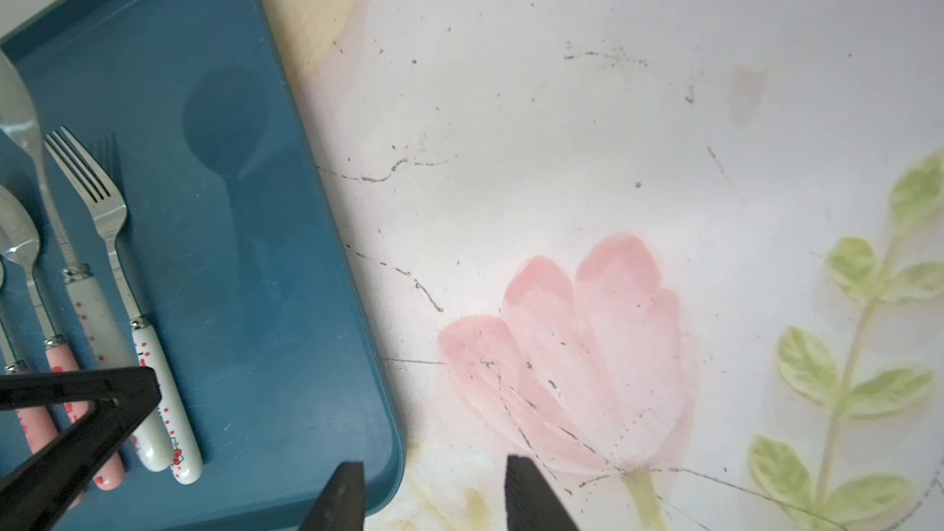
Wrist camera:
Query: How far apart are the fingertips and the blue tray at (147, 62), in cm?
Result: Around 22.6 cm.
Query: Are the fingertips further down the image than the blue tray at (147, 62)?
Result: Yes.
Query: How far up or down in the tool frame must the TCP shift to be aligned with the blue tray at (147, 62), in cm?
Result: Up 7.8 cm.
